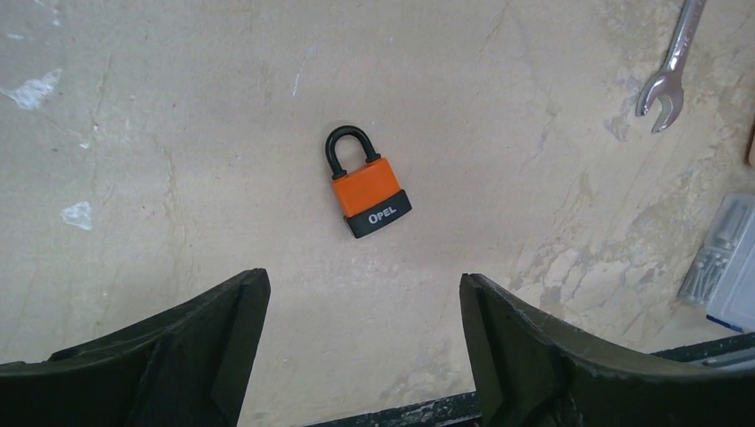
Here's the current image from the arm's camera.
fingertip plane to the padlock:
10.0 centimeters
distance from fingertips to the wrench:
35.0 centimeters
